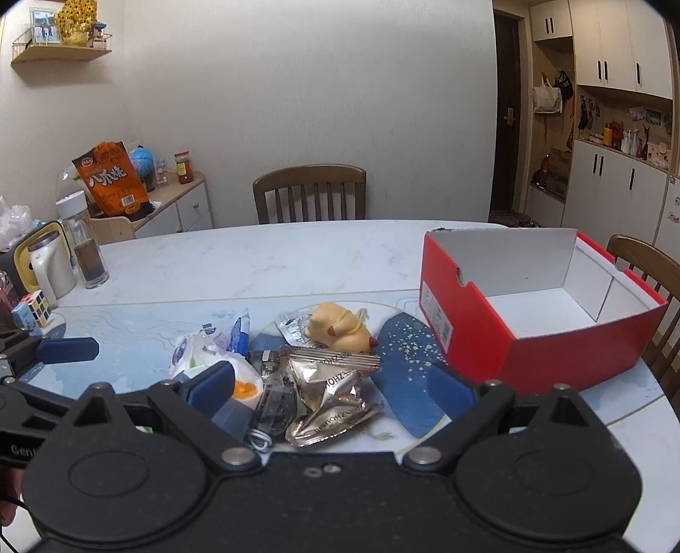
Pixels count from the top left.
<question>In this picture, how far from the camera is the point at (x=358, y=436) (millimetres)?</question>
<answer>264 millimetres</answer>
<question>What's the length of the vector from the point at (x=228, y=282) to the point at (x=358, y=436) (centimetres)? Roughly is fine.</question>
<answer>35 centimetres</answer>
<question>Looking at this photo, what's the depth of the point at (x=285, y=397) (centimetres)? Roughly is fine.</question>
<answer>25 centimetres</answer>
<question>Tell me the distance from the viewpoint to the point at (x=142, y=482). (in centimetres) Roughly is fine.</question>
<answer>4 centimetres</answer>
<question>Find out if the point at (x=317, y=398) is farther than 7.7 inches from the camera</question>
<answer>yep</answer>
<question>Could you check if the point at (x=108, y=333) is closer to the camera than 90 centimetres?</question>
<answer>yep</answer>
